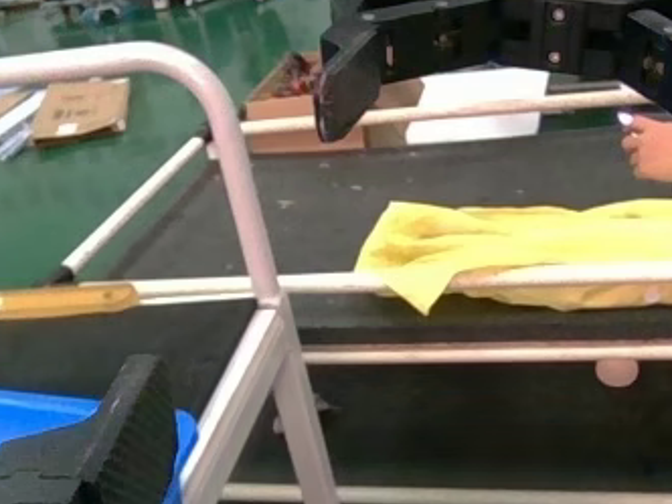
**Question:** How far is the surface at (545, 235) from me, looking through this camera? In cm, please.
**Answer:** approx. 118 cm

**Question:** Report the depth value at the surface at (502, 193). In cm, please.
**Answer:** approx. 144 cm

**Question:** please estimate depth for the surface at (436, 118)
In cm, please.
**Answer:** approx. 175 cm

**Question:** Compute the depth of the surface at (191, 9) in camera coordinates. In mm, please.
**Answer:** approx. 7146 mm

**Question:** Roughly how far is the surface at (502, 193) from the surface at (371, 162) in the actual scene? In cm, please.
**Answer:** approx. 36 cm

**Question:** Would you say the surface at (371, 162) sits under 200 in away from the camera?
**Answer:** yes

